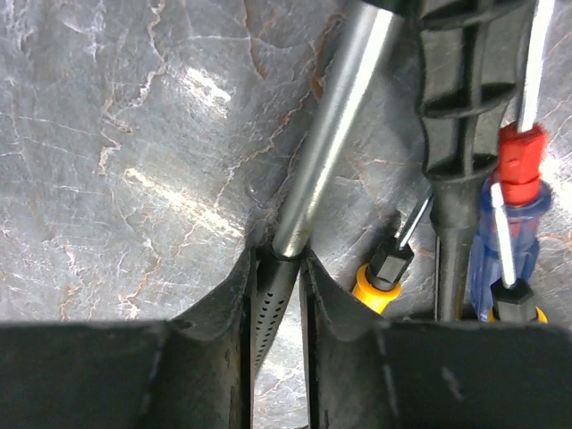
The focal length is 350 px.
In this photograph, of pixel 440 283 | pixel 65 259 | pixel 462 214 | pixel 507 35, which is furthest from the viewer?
pixel 65 259

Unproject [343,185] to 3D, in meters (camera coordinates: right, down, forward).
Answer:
(0.021, -0.011, 0.126)

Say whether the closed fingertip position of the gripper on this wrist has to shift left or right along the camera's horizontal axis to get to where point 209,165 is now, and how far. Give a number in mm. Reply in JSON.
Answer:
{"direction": "left", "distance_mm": 24}

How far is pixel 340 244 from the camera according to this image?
0.146 metres

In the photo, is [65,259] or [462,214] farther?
[65,259]

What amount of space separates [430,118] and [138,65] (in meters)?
0.081

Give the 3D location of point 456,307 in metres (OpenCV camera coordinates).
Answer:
(0.063, 0.033, 0.127)

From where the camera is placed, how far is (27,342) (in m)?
0.033

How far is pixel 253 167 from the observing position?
122 millimetres

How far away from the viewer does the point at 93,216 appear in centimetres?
13.9

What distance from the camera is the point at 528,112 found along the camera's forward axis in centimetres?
9.4

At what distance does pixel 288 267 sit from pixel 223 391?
0.232 ft

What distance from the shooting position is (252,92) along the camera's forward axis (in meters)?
0.105

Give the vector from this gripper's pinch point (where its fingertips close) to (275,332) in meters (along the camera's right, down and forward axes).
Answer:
(-0.002, 0.037, 0.014)

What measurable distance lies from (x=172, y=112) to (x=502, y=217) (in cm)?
10.7

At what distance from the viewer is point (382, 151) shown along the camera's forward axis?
0.384ft

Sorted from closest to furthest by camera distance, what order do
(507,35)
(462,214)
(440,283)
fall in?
(507,35)
(462,214)
(440,283)

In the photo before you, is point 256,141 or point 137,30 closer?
point 137,30

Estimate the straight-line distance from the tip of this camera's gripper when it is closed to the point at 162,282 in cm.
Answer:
6.0

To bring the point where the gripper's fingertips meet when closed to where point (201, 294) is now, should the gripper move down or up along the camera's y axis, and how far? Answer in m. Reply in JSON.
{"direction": "down", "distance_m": 0.021}

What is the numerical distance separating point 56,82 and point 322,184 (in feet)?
0.281

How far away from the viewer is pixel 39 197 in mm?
132

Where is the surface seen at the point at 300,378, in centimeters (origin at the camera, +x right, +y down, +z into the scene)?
(1.1, 10.7, 23.0)

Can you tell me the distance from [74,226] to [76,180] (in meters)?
0.025

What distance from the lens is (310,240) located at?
14.6cm

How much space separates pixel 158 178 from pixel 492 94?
105 millimetres

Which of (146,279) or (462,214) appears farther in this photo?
(146,279)
